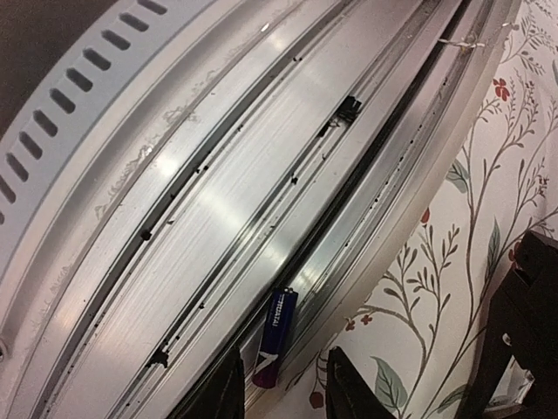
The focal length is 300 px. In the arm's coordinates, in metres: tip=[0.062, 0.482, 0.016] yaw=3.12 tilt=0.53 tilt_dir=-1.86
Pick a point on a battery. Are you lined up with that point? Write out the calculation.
Battery: pixel (283, 298)
Where the gripper would land: (278, 344)
Gap right in the picture: about 0.003 m
Gap up in the picture: about 0.018 m
Picture right, in the arm's axes = (cos(yaw), sin(yaw)) = (cos(3.12), sin(3.12)) = (-1.000, 0.022)
Picture up, in the arm's axes = (-sin(yaw), cos(yaw)) = (-0.022, -1.000)
Move = gap right * picture right + gap up * picture up = 0.003 * (-1.000, 0.022) + 0.018 * (-0.022, -1.000) = (-0.003, -0.018) m
Target = tip + move = (0.062, 0.482) + (-0.003, -0.018) = (0.059, 0.464) m
Distance to move = sqrt((-0.003)^2 + (-0.018)^2) = 0.018 m
Lined up (within 0.02 m)? 0.018 < 0.02, so yes
